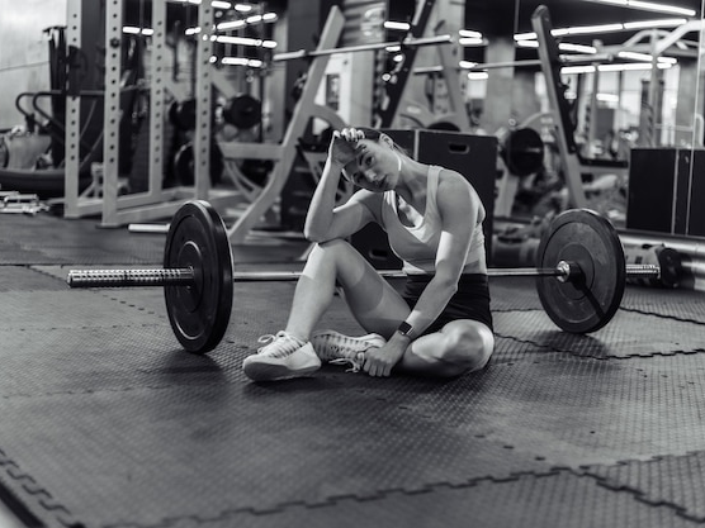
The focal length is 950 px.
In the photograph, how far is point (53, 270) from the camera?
447cm

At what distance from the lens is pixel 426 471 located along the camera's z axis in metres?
1.66

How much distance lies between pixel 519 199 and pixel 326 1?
10.7ft

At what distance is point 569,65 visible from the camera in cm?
606

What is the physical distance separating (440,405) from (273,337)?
0.49m

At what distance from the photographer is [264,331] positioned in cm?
309

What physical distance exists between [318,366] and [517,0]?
5261mm

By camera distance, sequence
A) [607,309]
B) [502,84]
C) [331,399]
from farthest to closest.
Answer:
[502,84], [607,309], [331,399]

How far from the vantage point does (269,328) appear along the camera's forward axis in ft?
10.3

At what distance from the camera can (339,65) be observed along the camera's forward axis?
723 cm

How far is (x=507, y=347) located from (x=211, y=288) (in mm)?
1047

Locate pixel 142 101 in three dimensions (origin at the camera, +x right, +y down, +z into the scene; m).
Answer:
(-2.00, -1.54, 9.03)

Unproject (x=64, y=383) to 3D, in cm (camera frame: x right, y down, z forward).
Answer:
(-68, 28, 225)

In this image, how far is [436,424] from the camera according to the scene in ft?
6.56

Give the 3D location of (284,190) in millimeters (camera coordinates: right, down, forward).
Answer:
(-510, -553, 7119)

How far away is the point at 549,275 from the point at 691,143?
2.43 metres

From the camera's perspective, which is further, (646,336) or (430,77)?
(430,77)

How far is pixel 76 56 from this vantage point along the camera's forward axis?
6.69 meters

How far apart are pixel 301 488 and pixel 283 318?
183 centimetres

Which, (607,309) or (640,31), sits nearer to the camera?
(607,309)

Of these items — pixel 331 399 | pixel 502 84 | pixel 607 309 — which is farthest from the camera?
pixel 502 84

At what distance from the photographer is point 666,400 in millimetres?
2326

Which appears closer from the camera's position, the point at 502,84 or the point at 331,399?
the point at 331,399
